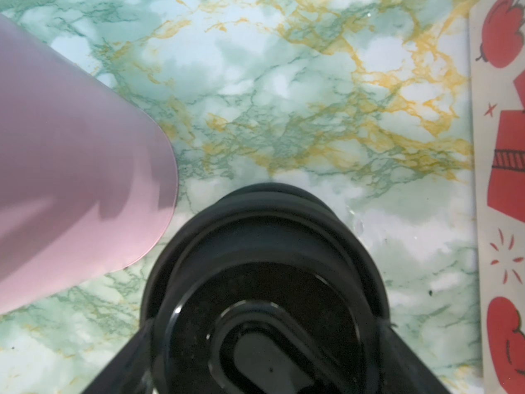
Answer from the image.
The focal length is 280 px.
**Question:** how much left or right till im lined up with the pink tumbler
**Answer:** left 59 millimeters

